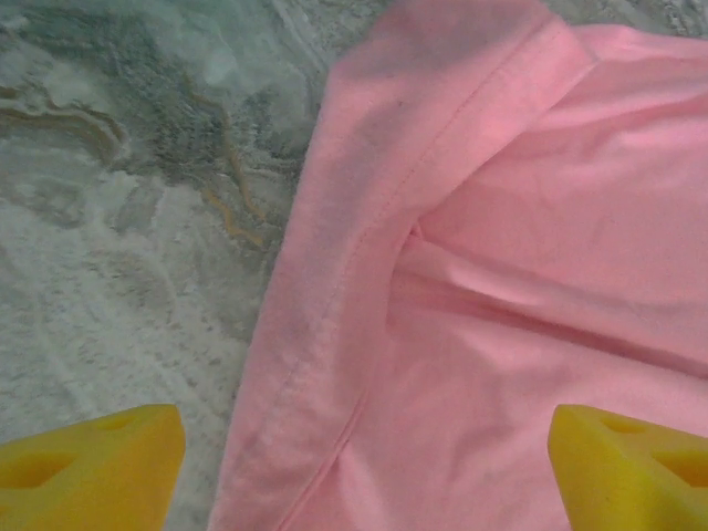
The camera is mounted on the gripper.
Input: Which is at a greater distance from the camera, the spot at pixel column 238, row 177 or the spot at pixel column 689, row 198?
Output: The spot at pixel column 689, row 198
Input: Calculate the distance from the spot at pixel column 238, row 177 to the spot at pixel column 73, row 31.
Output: About 3.2 inches
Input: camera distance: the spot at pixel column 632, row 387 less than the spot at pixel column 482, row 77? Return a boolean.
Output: False
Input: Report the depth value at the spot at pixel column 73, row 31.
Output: About 6.2 inches
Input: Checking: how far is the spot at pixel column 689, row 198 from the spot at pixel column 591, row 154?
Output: About 1.9 inches
